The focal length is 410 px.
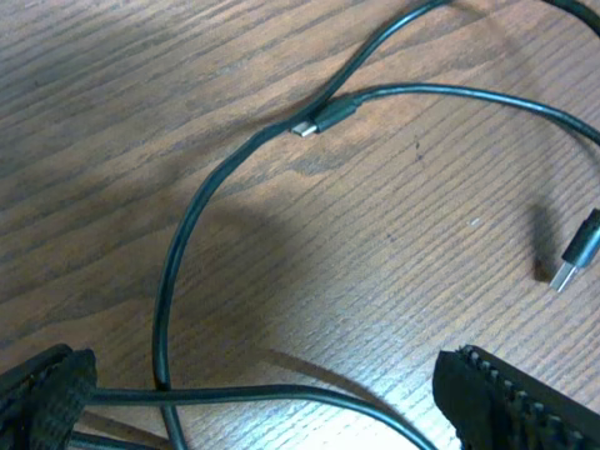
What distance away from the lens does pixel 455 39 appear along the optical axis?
0.201 m

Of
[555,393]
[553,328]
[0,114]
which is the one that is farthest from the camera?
[553,328]

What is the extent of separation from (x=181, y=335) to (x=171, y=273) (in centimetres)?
2.4

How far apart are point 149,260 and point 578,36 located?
23.3cm

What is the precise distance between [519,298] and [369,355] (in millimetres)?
70

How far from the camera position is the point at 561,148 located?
0.197 m

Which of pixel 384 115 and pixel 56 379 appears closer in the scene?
pixel 56 379

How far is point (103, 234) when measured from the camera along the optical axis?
153 millimetres

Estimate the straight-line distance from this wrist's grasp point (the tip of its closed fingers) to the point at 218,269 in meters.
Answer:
0.069

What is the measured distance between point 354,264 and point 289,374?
0.050 m

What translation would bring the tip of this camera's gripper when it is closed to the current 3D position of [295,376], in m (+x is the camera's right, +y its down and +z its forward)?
(0.007, 0.024, 0.060)

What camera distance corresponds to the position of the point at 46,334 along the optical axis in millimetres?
142

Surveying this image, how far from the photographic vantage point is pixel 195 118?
0.169 m

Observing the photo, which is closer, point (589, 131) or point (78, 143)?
point (78, 143)

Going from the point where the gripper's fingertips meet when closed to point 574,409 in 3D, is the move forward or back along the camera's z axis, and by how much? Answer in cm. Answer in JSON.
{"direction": "back", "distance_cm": 2.4}

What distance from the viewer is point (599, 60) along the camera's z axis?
0.212 metres

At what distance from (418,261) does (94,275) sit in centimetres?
12.9

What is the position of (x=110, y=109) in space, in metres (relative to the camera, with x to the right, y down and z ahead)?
(-0.080, -0.048, 0.164)

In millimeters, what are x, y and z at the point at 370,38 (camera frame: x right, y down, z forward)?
(33, -88, 193)

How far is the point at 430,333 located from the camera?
0.549 feet

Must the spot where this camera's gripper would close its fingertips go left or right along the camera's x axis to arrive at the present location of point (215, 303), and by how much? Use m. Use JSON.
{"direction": "left", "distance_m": 0.024}

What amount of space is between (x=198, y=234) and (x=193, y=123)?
0.048 meters

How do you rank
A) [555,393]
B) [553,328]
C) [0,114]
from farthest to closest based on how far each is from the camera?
1. [553,328]
2. [0,114]
3. [555,393]

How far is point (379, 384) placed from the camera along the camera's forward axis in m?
0.159

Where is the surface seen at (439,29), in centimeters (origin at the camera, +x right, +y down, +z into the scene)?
(6.7, -9.4, 20.0)

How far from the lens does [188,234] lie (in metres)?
0.157
